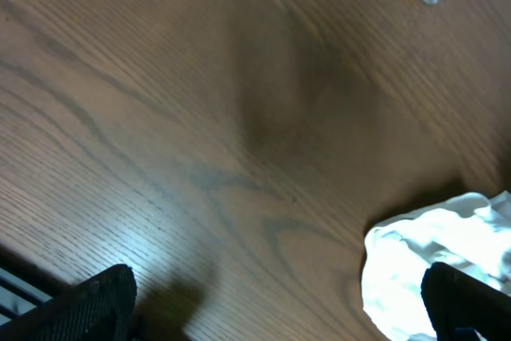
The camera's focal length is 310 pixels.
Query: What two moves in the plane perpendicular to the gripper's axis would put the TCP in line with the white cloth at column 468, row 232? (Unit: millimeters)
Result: Move 214 mm right and 142 mm down.
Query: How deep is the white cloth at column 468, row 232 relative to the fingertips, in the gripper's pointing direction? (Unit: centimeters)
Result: 21.0 cm or so.
